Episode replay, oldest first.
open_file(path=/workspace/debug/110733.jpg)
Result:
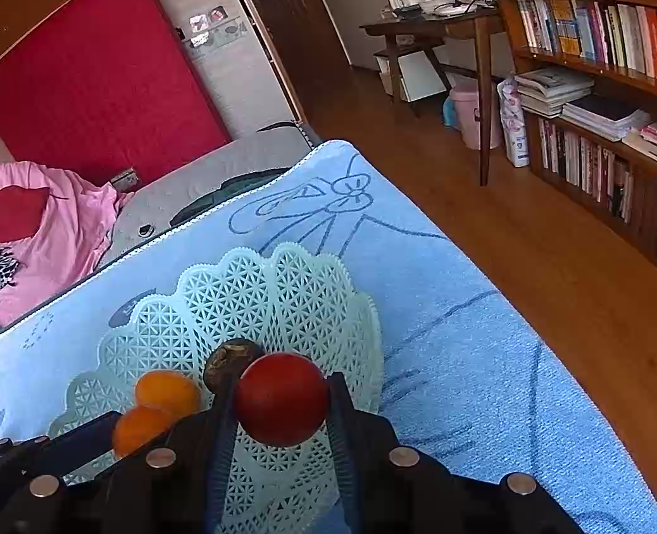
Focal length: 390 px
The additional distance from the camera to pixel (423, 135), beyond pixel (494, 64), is 2.6 feet.
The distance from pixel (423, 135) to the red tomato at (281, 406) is 7.9 feet.
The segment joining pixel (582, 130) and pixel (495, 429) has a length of 4.7 feet.
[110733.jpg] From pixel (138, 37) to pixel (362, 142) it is 6.0 feet.
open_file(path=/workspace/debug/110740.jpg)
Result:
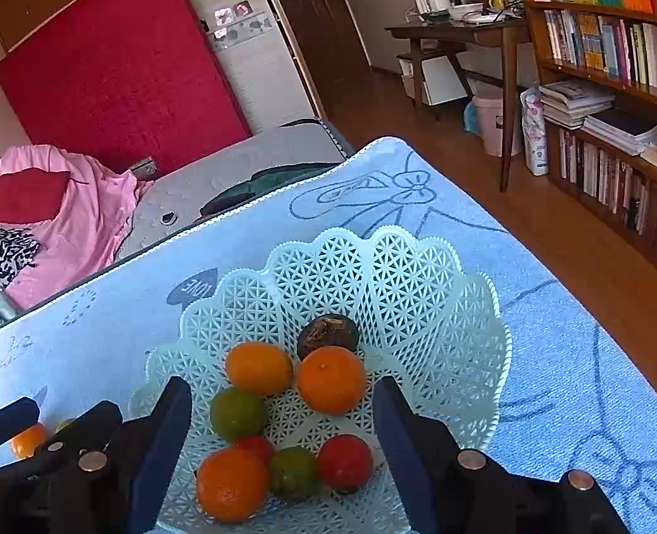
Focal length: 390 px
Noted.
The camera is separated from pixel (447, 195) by 1.2 feet.
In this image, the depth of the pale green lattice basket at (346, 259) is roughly 0.9 feet.
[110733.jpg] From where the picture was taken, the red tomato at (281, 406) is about 0.3 feet away.
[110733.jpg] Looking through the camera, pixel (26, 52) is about 6.8 feet away.
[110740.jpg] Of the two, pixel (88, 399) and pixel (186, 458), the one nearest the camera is pixel (186, 458).
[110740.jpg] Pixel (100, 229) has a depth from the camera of 4.9 feet.
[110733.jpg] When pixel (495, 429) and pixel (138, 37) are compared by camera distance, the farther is pixel (138, 37).
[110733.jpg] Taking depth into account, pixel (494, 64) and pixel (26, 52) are 10.7 feet apart.
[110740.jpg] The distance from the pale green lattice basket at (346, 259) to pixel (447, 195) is 0.5 feet.
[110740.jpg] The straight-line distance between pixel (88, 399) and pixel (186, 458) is 0.6 feet.
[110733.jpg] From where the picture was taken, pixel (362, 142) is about 8.2 feet away.
